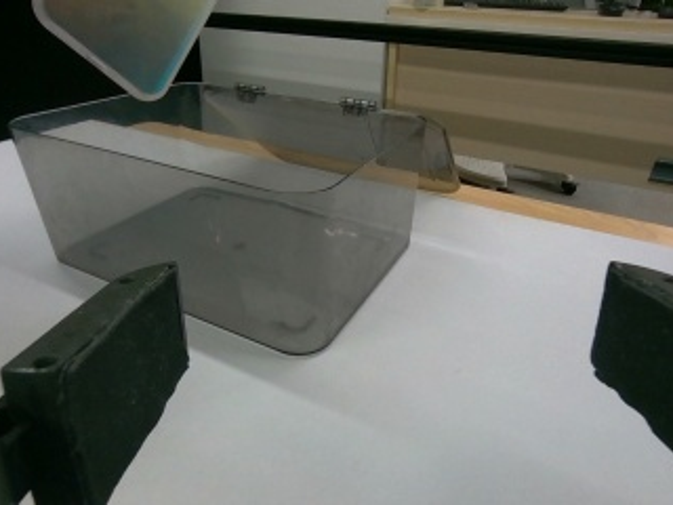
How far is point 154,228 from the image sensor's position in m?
0.255

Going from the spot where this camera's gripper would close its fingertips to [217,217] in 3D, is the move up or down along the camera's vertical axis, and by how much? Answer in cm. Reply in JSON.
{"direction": "up", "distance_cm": 2.4}

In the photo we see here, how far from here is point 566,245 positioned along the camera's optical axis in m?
0.364

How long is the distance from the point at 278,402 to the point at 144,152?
250 millimetres

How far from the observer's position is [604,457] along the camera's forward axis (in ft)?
0.651

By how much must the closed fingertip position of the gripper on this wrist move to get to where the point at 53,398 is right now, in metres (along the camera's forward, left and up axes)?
(-0.054, 0.048, -0.012)

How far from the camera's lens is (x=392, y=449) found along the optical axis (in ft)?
0.664

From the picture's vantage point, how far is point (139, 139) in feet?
1.214

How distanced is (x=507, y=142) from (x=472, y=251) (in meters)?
1.171

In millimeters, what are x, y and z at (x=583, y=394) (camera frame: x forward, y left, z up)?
(230, -127, -73)

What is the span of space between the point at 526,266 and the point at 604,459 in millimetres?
163

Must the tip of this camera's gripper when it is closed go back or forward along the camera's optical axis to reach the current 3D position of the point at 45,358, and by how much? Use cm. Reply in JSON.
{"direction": "back", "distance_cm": 5.1}

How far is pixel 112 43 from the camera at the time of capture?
0.804 feet

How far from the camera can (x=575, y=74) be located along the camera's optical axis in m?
1.206

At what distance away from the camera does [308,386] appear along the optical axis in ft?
0.768

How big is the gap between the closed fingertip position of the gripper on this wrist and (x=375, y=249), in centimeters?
17.1

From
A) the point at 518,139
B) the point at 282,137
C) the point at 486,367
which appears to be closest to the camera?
the point at 486,367

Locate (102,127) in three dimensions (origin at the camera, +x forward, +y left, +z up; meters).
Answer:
(0.340, 0.172, 0.092)

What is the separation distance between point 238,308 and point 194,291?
3.1cm

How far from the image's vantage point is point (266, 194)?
0.209 metres

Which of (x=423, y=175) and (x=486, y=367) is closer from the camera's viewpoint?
(x=486, y=367)

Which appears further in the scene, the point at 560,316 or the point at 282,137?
the point at 282,137

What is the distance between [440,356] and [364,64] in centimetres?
137.0

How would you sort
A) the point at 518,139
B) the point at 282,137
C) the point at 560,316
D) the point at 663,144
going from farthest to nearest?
the point at 518,139 > the point at 663,144 > the point at 282,137 > the point at 560,316

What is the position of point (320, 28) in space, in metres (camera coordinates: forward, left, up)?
(1.166, 0.039, 0.573)
